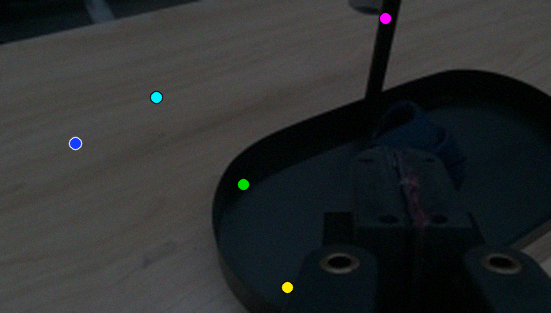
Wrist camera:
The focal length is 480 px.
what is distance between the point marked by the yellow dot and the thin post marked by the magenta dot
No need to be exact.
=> 7 inches.
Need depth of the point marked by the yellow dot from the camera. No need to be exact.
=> 11 inches.
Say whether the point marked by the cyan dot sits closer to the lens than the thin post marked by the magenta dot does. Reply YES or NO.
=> NO.
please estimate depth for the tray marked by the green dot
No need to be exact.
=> 13 inches.
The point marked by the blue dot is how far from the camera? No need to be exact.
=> 15 inches.
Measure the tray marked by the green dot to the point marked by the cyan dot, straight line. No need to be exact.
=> 5 inches.
